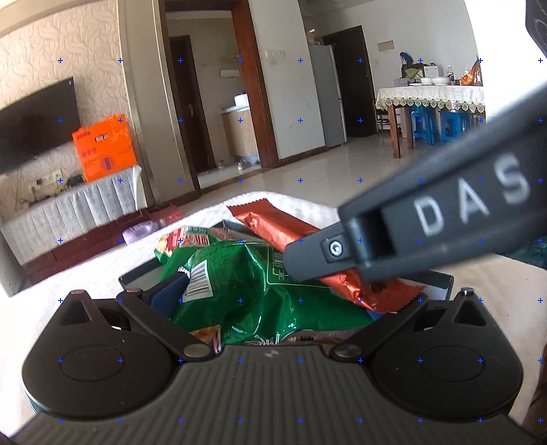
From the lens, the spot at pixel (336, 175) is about 7.5 ft away.
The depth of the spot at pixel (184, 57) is 9.9 ft.
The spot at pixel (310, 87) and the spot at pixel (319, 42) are 2.6 ft apart.
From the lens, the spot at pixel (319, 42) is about 9.7 ft away.
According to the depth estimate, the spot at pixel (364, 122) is 13.6 ft from the camera.
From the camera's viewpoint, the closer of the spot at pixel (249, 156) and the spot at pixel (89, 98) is the spot at pixel (89, 98).
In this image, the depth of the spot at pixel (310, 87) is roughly 9.7 ft.
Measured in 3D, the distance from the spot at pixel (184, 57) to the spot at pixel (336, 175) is 9.1 ft.
